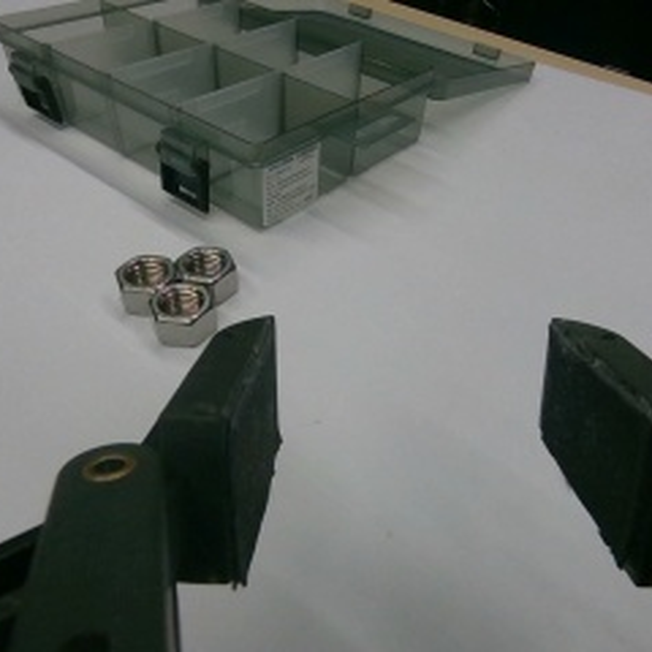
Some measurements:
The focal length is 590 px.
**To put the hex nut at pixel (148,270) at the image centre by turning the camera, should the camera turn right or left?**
Left

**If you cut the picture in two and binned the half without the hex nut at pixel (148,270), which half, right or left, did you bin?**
Right

